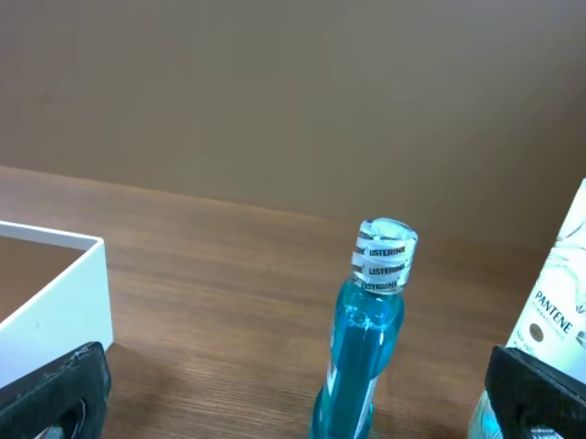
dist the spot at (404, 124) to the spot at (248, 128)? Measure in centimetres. About 22.8 cm
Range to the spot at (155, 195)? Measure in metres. About 0.627 m
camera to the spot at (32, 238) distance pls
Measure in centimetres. About 30.3 cm
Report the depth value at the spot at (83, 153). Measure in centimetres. About 63.6 cm
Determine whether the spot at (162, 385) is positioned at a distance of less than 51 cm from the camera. Yep
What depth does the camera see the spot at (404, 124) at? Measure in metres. About 0.562 m
